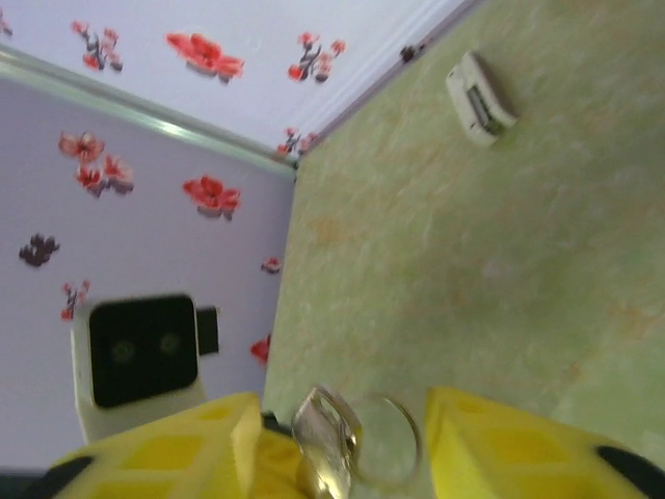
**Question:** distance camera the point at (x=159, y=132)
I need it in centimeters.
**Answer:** around 79 centimeters

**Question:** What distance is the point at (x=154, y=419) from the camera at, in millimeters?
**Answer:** around 167 millimeters

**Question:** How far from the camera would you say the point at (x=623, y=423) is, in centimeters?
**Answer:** around 24 centimeters

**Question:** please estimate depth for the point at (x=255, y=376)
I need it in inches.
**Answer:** around 32 inches

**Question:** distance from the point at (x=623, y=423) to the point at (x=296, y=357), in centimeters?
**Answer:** around 46 centimeters

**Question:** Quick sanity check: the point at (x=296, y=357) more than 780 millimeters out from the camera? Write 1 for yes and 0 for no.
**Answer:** 0

